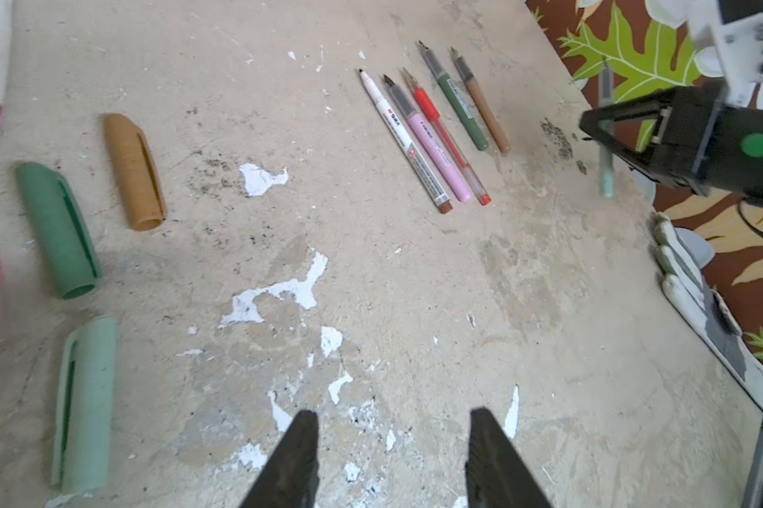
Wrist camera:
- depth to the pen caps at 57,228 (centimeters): 17.3
